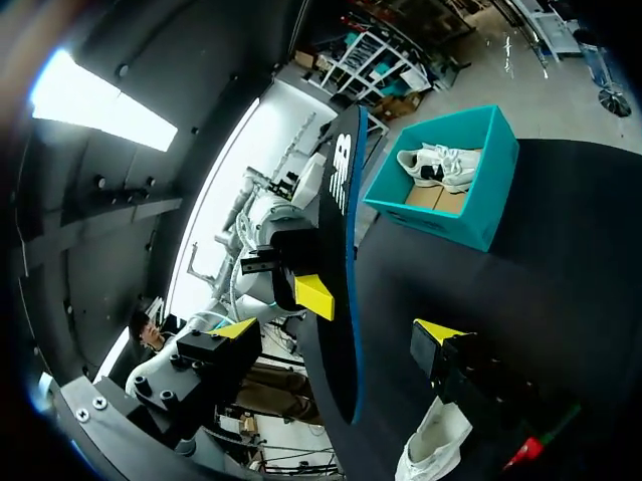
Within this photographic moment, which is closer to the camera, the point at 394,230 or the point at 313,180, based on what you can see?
the point at 394,230

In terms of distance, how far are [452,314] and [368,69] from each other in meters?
4.063

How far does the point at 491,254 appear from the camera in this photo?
0.316 metres

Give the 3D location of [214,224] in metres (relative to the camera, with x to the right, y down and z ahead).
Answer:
(-2.404, -0.370, 4.329)

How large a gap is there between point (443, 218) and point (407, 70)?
339.7cm

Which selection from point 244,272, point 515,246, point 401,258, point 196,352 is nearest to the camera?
point 196,352

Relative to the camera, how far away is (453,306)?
1.150 feet

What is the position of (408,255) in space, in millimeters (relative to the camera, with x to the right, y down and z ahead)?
(239, 41, 544)

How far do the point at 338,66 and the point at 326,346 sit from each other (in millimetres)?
4570

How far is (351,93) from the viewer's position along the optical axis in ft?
12.679

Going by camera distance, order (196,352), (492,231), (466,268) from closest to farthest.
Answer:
(196,352)
(492,231)
(466,268)

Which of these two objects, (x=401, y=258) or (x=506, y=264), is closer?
(x=506, y=264)

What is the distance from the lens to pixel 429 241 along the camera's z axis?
0.494 metres

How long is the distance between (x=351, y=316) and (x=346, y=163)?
0.094 m

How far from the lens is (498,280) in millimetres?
281

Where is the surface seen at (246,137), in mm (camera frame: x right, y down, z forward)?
(-1680, -2287, 4088)

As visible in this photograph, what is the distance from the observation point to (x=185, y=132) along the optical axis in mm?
3163

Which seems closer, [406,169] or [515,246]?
[515,246]

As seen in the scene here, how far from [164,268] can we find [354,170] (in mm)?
5669

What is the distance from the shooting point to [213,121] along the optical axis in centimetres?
369.3

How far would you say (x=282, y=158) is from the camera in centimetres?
360.2

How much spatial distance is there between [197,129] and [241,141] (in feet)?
3.569

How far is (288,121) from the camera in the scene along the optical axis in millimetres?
4152
